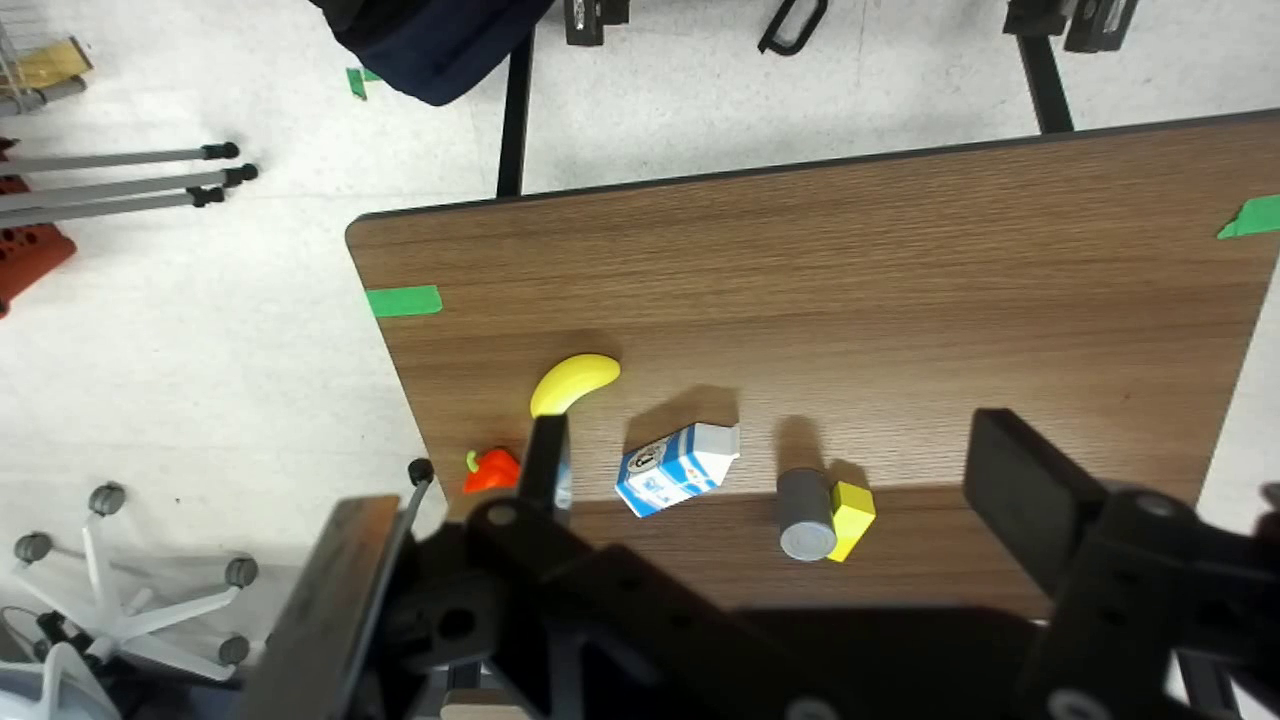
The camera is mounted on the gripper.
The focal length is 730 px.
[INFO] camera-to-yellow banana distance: 56.5 cm.
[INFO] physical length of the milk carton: 10.8 cm.
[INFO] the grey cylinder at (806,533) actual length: 7.8 cm.
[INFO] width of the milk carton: 5.5 cm.
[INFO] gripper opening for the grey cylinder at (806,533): 4.3 cm.
